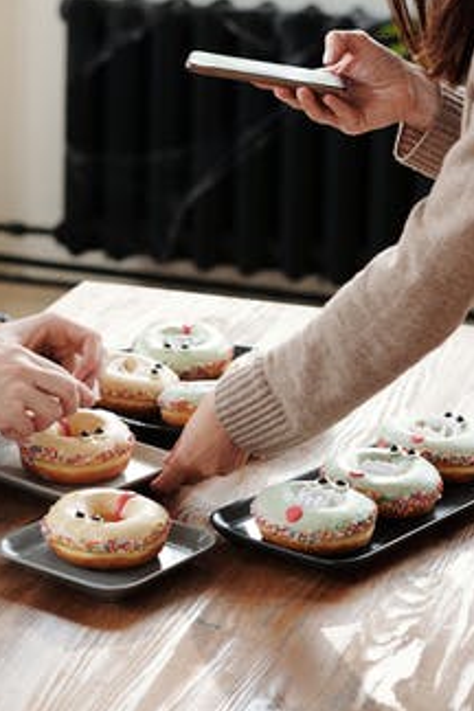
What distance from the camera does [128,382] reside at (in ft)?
6.09

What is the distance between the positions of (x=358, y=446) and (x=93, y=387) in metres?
0.27

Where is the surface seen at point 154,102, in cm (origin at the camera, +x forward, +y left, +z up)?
(402, 17, 52)

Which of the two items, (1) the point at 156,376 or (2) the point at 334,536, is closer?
(2) the point at 334,536

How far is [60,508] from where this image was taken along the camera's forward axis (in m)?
1.55

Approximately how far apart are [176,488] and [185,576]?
0.16 meters

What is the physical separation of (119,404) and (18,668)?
501 mm

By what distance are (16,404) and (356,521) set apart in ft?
1.01

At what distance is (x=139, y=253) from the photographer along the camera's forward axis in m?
4.20

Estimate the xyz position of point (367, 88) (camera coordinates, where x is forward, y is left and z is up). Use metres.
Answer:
(1.93, -0.13, 0.26)

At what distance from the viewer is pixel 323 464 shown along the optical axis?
5.52ft

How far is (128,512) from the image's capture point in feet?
5.07

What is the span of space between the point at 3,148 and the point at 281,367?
283cm

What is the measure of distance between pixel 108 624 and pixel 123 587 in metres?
0.03

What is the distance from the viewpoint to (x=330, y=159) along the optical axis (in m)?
3.91

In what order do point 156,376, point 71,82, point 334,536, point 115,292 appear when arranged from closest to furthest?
1. point 334,536
2. point 156,376
3. point 115,292
4. point 71,82

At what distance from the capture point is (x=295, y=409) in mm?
1619

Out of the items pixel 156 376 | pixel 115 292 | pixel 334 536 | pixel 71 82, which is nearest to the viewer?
pixel 334 536

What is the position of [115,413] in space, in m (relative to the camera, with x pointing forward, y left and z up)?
(1.85, 0.11, -0.05)

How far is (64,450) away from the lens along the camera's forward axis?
1.68 meters

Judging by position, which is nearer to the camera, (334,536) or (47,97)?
(334,536)

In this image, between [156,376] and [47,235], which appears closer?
[156,376]

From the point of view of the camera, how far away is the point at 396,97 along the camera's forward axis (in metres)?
1.93
